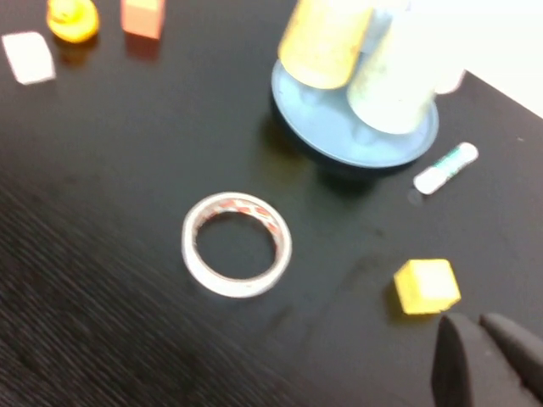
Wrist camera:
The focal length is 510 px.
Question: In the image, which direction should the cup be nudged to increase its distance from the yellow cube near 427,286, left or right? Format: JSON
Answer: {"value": "left"}

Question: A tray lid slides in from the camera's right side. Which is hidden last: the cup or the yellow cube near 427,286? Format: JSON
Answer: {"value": "the cup"}

